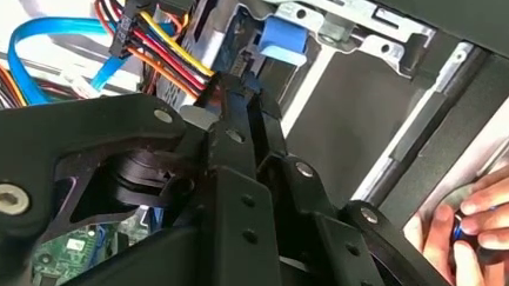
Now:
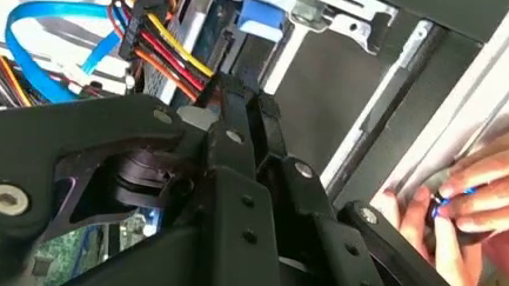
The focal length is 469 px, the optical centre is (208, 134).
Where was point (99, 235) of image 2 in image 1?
[108, 249]
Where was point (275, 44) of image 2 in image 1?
[298, 66]
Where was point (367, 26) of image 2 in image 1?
[400, 47]
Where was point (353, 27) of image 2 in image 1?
[385, 48]
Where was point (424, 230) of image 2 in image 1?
[448, 250]
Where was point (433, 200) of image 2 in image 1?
[455, 218]
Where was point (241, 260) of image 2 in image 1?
on the gripper
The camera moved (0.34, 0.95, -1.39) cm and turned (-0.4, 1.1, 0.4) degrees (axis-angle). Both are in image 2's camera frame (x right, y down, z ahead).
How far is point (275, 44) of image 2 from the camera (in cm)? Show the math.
Match in image 1: (298, 66)
Lens distortion: small
With the camera's turn undone = (298, 66) rotated by (0.4, -1.1, -0.4) degrees = (288, 62)
Shift in y = 62 - 44 = 18 px
Pixels from centre = 62 - 134 = -72 px
Depth = (focal length * move down - pixels from centre * move ahead) / shift = (469 * 0.95 - (-72) * (-1.39)) / 18 = (445.55 - 100.08) / 18 = 345.47 / 18 = 19.2 cm
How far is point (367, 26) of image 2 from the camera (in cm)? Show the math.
Match in image 1: (400, 47)
Lens distortion: small
With the camera's turn undone = (400, 47) rotated by (0.4, -1.1, -0.4) degrees = (389, 43)
Shift in x = 389 - 367 = 22 px
Pixels from centre = 389 - 208 = 181 px
Depth = (focal length * move right - pixels from centre * move ahead) / shift = (469 * 0.34 - 181 * (-1.39)) / 22 = (159.46 - (-251.59)) / 22 = 411.05 / 22 = 18.7 cm
